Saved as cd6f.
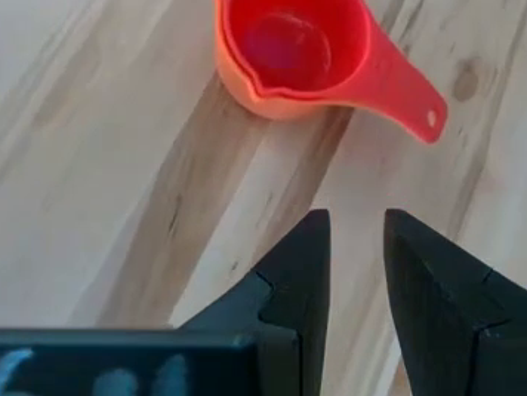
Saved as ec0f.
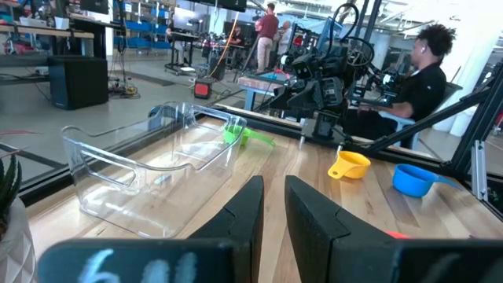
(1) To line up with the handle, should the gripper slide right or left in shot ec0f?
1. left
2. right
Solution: 1
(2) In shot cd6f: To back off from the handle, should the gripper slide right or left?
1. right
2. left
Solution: 2
